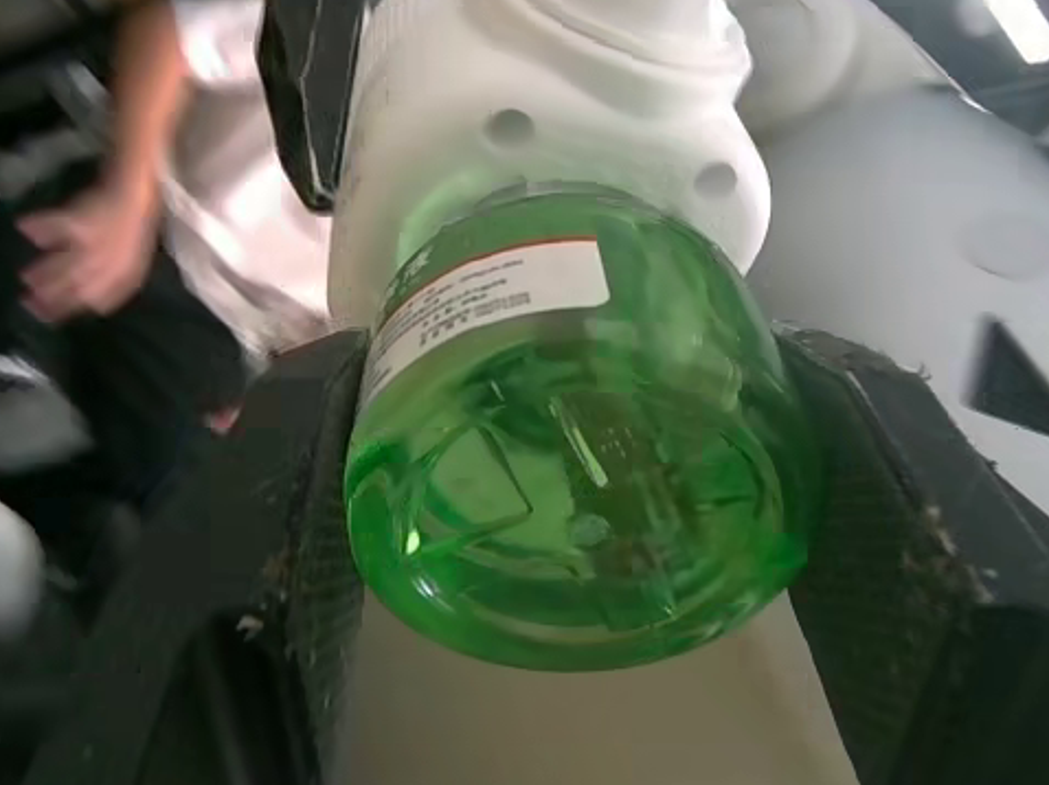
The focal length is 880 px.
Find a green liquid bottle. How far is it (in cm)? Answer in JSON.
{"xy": [587, 479], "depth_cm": 7.4}
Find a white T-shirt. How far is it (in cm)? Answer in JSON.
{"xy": [251, 270], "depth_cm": 97.6}
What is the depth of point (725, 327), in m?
0.075
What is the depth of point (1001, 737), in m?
0.061
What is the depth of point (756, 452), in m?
0.072
